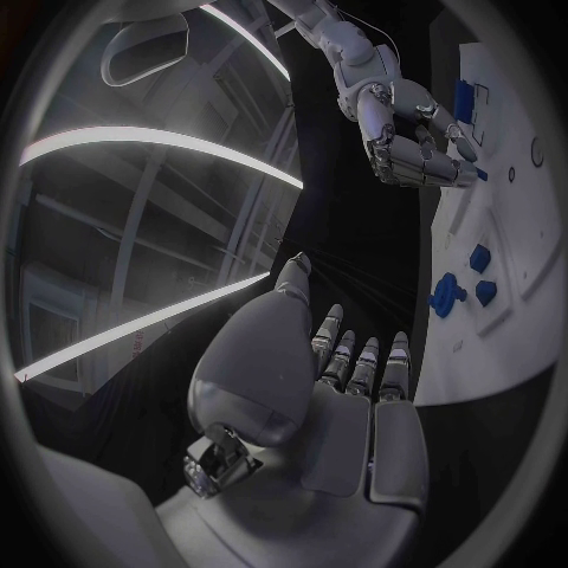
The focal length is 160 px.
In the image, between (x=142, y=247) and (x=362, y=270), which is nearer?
(x=362, y=270)

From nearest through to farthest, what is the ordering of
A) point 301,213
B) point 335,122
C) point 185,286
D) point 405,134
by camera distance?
1. point 405,134
2. point 335,122
3. point 301,213
4. point 185,286

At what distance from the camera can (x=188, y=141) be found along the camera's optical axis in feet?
3.603

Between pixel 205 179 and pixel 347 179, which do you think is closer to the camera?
pixel 347 179

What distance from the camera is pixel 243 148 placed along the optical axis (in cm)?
237.8

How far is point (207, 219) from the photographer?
2187 millimetres

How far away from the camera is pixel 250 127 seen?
2.328m

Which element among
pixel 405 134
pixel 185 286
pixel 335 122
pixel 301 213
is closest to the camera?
pixel 405 134

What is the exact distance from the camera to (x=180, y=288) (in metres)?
2.255

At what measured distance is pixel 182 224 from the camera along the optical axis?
6.378 feet

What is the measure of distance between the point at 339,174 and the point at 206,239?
2021 mm

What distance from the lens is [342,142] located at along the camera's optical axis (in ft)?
3.815

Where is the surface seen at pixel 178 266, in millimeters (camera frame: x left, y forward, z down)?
(1669, 2144, -229)

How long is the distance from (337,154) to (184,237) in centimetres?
214.1

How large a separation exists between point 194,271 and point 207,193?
1.020 m

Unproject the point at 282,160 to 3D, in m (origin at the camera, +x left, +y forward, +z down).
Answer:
(0.064, 2.468, -1.743)

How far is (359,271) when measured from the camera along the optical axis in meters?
1.093

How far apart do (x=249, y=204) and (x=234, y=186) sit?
0.415 metres

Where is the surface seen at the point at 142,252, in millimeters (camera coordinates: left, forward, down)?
(2019, 1703, -368)

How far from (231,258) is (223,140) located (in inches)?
62.53

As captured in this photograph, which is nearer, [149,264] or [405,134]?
[405,134]

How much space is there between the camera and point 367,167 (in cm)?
113.7

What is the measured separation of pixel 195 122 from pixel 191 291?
2.106m
